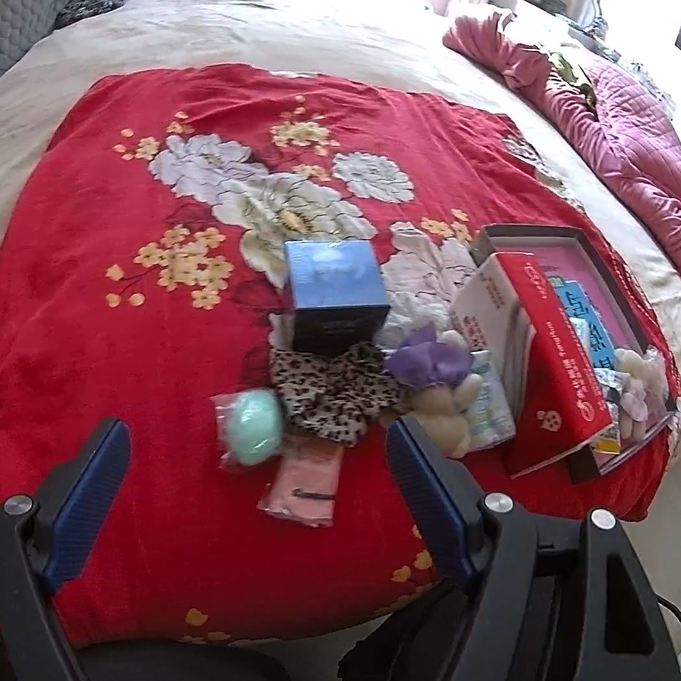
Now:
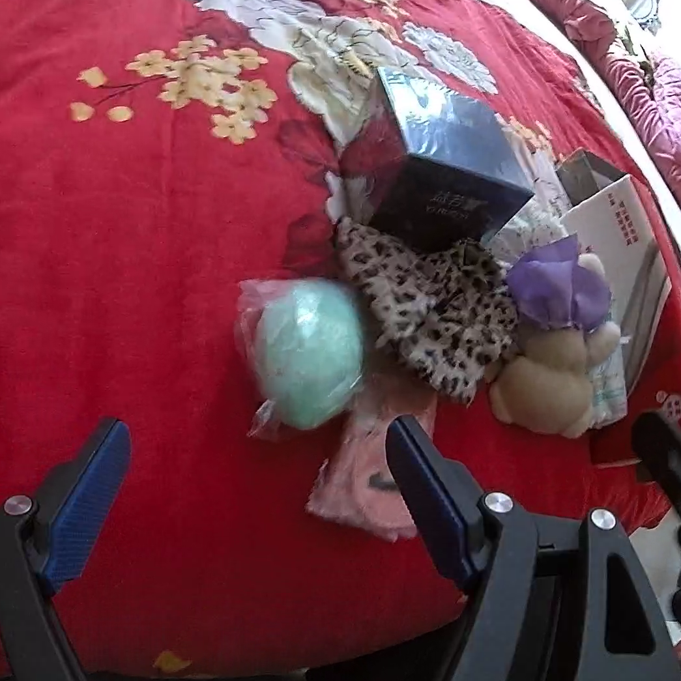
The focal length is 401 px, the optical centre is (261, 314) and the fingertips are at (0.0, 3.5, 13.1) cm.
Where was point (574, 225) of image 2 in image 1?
[459, 303]
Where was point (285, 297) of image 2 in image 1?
[234, 402]
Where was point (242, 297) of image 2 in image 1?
[215, 404]
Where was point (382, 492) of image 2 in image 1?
[304, 499]
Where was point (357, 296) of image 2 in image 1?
[277, 394]
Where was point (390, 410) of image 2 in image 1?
[305, 453]
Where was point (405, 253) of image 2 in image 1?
[311, 363]
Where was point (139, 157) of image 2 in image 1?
[152, 329]
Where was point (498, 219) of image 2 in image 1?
[376, 326]
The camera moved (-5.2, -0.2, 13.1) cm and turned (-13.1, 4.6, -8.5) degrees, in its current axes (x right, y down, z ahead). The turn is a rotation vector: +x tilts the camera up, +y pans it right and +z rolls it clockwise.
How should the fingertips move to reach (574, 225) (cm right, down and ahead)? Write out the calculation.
Match in image 1: (459, 303)
Lens distortion: too large to triangulate
Depth ≈ 20.9 cm
Right of the camera ≈ 21.6 cm
Down from the camera ≈ -6.2 cm
From the fingertips = (right, down, depth) - fingertips = (21.6, -6.2, 20.9) - (0.0, 3.5, 13.1) = (21.6, -9.7, 7.8) cm
Between the fingers? no
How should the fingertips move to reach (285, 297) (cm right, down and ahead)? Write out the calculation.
Match in image 1: (234, 402)
Lens distortion: small
Without the rotation = (234, 402) rotated by (13.1, -4.6, 8.5) degrees = (197, 302)
Disparity in x = 197 - 285 = -88 px
Pixels from centre = 197 - 261 = -64 px
Depth = (focal length × move right - pixels from centre × move ahead) / disparity = (401 × (-5.2) - (-64) × 13.1) / (-88) = (-2085.2 - (-838.4)) / (-88) = -1246.8 / (-88) = 14.2 cm
Right of the camera = (x - centre x) × depth / focal length = (285 - 261) × 14.2 / 401 = 0.8 cm
Down from the camera = (y - centre y) × depth / focal length = (297 - 314) × 14.2 / 401 = -0.6 cm
From the fingertips = (right, down, depth) - fingertips = (0.8, -0.6, 14.2) - (0.0, 3.5, 13.1) = (0.8, -4.1, 1.1) cm
Between the fingers? no
